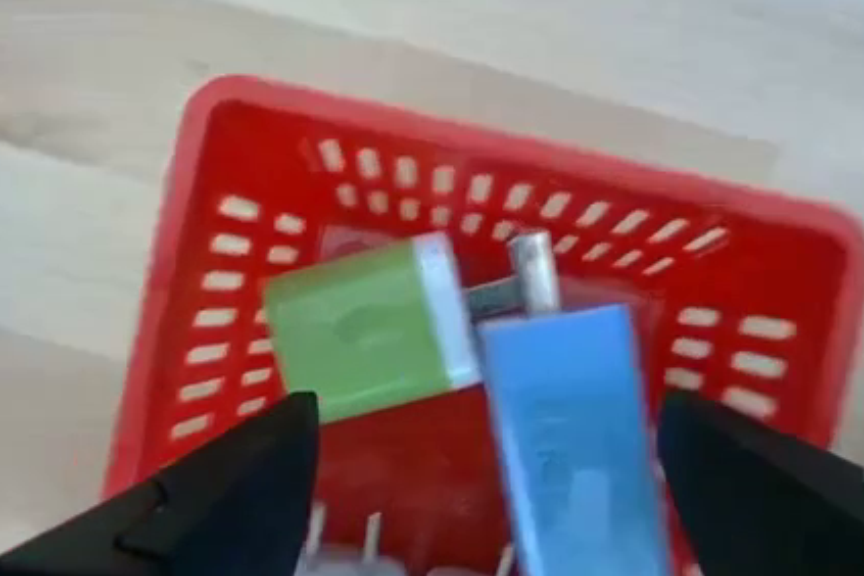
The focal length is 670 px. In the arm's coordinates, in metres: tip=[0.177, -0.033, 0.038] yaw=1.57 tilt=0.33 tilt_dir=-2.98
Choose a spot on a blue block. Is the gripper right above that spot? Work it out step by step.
Blue block: at (562, 364)
Spot straight below the gripper: (499, 415)
Gap right in the image ~ 0.010 m
Gap up in the image ~ 0.009 m
Image right, in the arm's axes = (cos(yaw), sin(yaw)) = (cos(1.57), sin(1.57)) = (0.001, 1.000)
Image up, in the arm's axes = (-sin(yaw), cos(yaw)) = (-1.000, 0.001)
Move = gap right * image right + gap up * image up = 0.010 * (0.001, 1.000) + 0.009 * (-1.000, 0.001) = (-0.009, 0.010) m
New position = tip + move = (0.177, -0.033) + (-0.009, 0.010) = (0.168, -0.023) m
Distance to move = sqrt((-0.009)**2 + 0.010**2) = 0.013 m
Lined up (within 0.02 m)? 0.013 < 0.02, so yes
